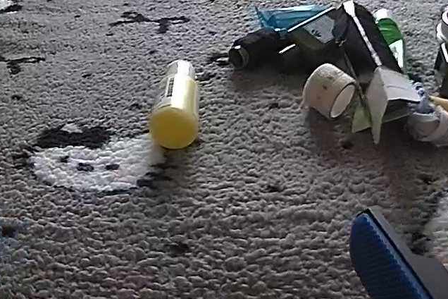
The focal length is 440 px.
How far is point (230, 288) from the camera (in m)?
0.20
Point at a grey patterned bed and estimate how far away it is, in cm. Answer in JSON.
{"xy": [7, 175], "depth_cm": 27.1}
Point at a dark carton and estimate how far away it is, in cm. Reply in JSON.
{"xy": [369, 53], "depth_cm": 27.6}
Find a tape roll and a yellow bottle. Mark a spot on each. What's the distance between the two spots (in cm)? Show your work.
Tape roll: at (330, 92), depth ≈ 27.9 cm
Yellow bottle: at (177, 104), depth ≈ 27.1 cm
Difference across the image ≈ 10.3 cm
Depth difference = 27.9 - 27.1 = 0.8 cm
Total distance = sqrt(difference across the image^2 + depth difference^2) = sqrt(10.3^2 + 0.8^2) = 10.3 cm
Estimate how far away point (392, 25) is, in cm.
36.1
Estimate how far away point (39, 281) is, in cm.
21.0
